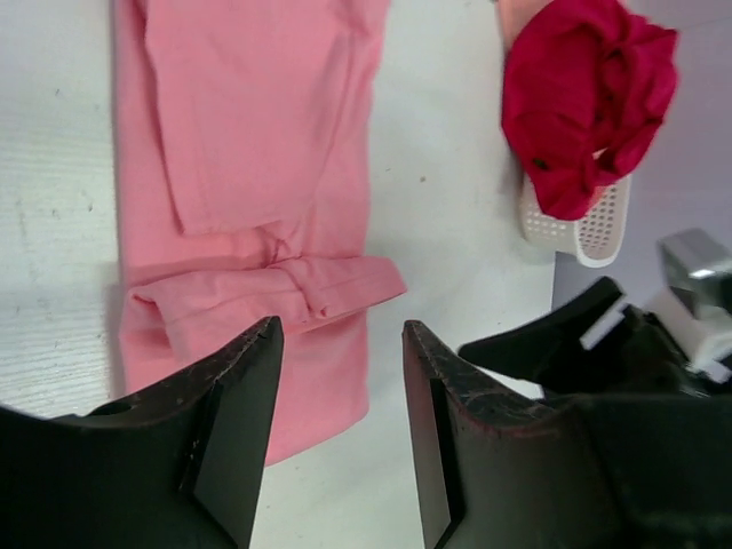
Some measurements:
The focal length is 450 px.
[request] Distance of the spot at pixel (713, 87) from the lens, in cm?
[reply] That's 63.7 cm.
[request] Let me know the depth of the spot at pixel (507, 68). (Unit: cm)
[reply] Looks like 55.4 cm.
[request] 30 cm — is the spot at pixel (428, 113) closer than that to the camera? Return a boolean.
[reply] false
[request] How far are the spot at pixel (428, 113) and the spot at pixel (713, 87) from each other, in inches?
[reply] About 19.1 in.
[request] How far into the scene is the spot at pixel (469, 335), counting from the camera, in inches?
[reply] Looks like 22.5 in.
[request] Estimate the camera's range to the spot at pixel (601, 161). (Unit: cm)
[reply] It's roughly 54.6 cm from the lens.
